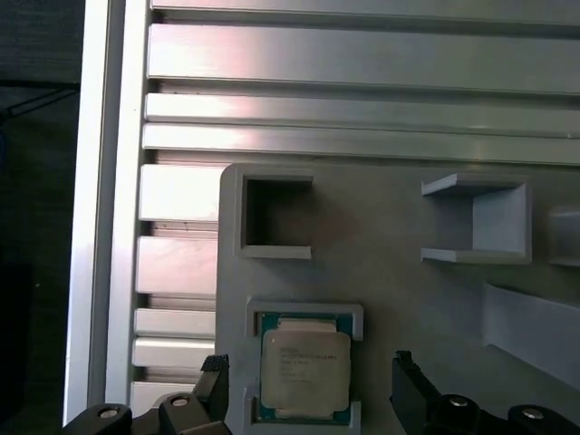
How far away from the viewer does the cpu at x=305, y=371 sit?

Looks like 17.4 cm.

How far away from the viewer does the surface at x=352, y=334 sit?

It's 17.8 cm away.

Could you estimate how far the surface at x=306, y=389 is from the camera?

Around 17.4 cm.

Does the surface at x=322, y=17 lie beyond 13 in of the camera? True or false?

false

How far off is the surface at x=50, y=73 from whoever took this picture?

I'd say 108.4 cm.

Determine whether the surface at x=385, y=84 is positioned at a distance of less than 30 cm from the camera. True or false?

true

